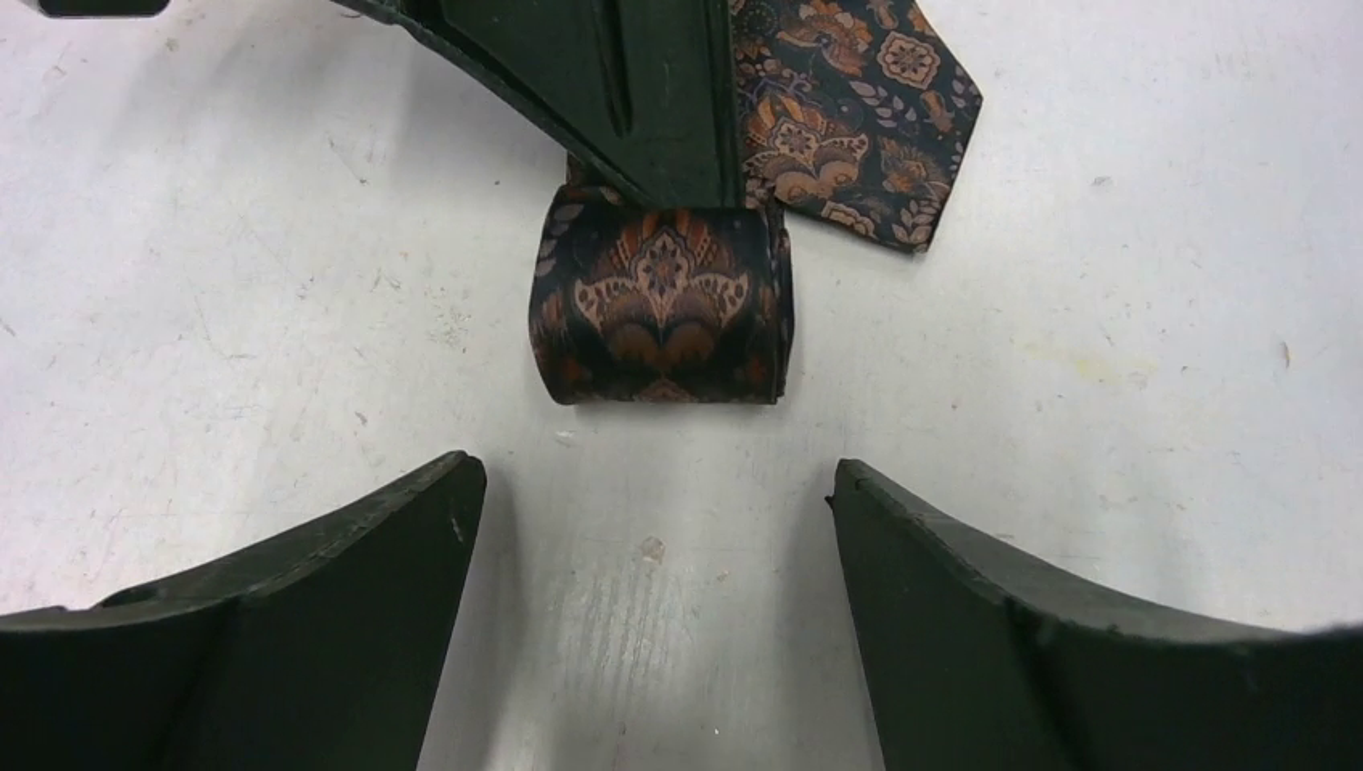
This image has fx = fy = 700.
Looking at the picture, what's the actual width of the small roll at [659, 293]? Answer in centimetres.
5.1 centimeters

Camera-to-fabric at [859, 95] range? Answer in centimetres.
That's 18.1 centimeters.

